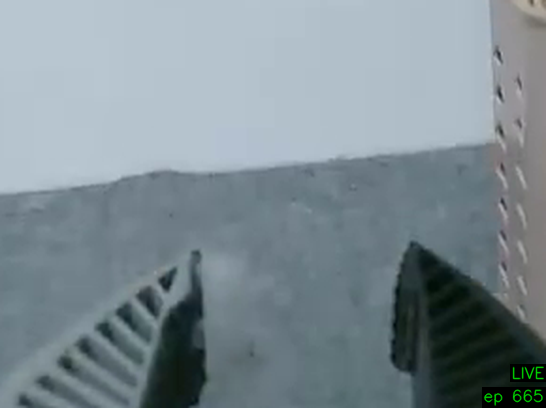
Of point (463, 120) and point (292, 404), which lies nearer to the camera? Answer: Point (292, 404)
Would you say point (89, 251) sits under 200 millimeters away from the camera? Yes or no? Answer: No
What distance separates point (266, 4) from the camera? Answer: 466 millimeters
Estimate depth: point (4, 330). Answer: 411 millimeters
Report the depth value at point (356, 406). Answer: 343 millimeters
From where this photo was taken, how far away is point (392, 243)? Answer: 433 millimeters
